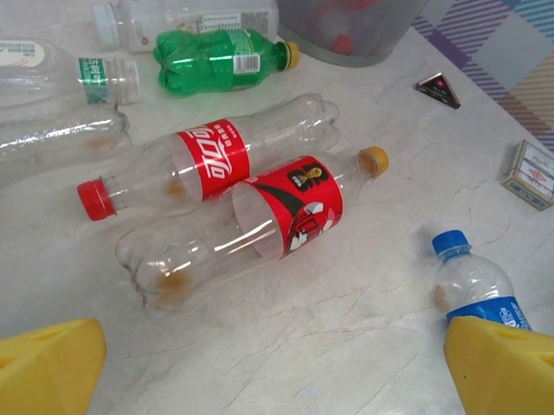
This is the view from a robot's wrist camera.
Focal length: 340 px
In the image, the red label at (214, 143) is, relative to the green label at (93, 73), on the right.
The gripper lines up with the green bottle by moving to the left.
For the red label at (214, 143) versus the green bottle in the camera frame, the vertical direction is down.
